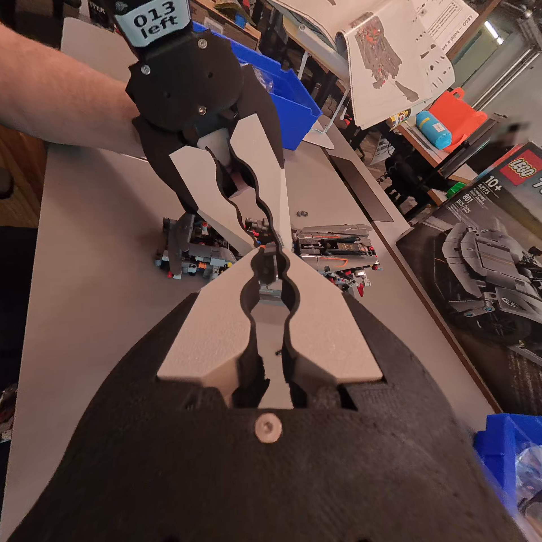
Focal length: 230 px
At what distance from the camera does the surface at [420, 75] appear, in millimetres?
557 mm.
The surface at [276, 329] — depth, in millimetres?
293 mm.
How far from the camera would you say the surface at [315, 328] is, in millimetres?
78 mm.
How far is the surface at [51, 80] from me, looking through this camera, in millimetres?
232 mm.
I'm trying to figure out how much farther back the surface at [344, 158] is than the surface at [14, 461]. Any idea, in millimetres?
546 mm.
